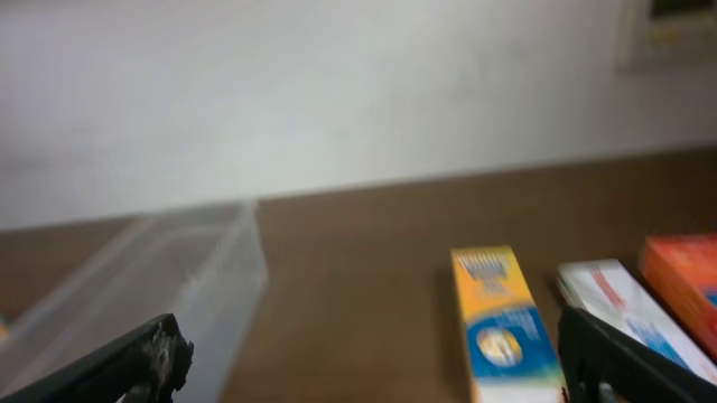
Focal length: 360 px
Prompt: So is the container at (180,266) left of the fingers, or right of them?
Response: Left.

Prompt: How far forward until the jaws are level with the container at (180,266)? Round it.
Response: 30 cm.

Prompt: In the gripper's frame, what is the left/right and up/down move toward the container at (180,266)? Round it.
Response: Left by 22 cm, down by 19 cm.

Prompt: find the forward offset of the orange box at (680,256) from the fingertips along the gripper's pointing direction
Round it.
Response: 19 cm.

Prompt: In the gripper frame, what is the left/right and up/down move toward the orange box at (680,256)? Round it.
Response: Right by 27 cm, down by 10 cm.

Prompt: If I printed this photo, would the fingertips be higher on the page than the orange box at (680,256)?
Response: No.

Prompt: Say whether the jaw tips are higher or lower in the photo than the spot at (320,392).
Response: Higher.

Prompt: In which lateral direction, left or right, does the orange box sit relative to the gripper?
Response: Right.

